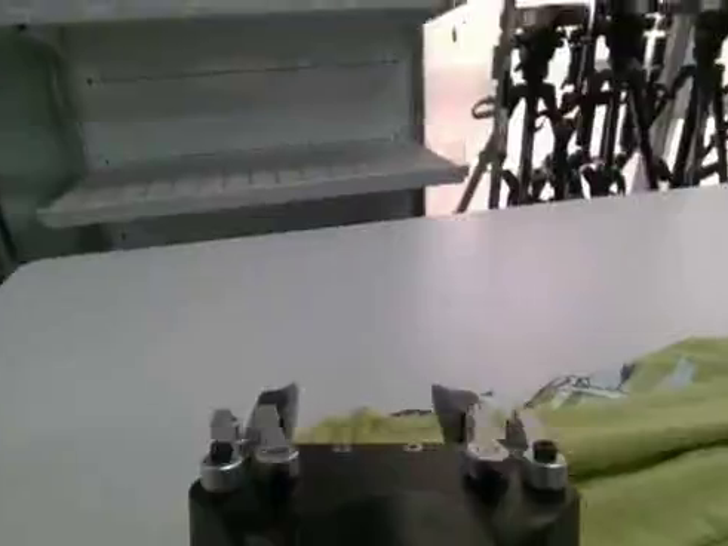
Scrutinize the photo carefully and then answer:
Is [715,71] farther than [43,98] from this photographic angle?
Yes

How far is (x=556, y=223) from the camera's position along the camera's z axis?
0.577 metres

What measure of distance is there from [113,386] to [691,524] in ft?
1.068

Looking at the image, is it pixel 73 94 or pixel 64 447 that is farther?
pixel 73 94

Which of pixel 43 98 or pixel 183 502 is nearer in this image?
pixel 183 502

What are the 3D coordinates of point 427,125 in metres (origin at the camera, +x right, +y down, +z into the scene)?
(0.182, -0.425, 1.428)

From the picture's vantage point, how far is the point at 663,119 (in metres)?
1.633

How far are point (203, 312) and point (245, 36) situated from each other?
1.033 metres

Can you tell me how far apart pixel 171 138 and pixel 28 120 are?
35.0cm

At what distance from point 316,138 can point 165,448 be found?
3.896 feet

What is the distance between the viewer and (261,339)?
36.4 cm

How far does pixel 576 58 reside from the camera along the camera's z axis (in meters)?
1.088

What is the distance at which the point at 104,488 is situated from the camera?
0.239 metres

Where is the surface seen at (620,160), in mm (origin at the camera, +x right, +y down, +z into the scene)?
(781, -341, 1533)

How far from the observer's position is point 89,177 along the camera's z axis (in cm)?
114.4

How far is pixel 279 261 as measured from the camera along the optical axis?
1.641ft

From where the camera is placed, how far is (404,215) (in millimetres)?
1472
